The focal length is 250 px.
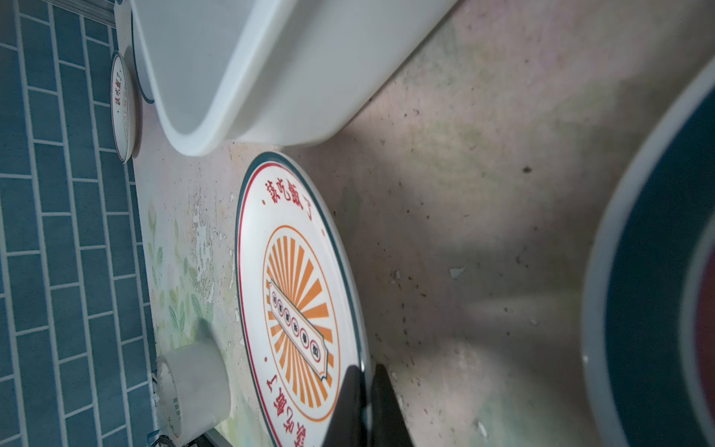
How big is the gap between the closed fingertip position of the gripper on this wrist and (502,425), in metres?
0.061

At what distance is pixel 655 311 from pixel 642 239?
19 mm

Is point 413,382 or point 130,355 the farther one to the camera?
point 130,355

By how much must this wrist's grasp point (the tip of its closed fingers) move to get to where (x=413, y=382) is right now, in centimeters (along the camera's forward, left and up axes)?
(3.2, -2.6, -1.9)

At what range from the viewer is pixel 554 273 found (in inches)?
3.40

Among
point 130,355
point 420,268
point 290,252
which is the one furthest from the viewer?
point 130,355

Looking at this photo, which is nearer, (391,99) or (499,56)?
(499,56)

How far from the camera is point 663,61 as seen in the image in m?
0.068

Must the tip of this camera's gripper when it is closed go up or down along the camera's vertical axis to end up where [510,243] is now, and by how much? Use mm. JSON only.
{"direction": "up", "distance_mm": 47}

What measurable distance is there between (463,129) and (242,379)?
11.35 inches

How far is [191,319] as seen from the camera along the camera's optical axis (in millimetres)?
349

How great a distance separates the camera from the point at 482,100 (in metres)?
0.096

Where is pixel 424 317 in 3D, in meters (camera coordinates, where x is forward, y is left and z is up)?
(0.119, -0.029, -0.037)

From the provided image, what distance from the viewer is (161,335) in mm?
476

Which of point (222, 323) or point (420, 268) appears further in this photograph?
point (222, 323)

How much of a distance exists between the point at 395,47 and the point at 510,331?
108mm

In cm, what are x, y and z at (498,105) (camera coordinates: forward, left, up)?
(9.3, -5.0, 4.4)

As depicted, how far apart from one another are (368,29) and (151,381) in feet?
2.485

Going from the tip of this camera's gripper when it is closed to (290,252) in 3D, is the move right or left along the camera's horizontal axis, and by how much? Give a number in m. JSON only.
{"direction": "left", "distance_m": 0.045}

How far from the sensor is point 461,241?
0.345 ft

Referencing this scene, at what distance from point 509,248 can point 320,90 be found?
0.088 metres

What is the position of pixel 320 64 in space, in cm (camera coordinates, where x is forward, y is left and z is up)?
(7.8, 1.4, 4.9)

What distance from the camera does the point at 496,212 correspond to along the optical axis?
0.096 meters

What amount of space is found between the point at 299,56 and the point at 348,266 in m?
0.061

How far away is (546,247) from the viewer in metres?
0.087

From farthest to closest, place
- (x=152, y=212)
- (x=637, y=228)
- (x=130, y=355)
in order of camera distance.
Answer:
(x=130, y=355)
(x=152, y=212)
(x=637, y=228)

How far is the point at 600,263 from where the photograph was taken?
0.217 ft
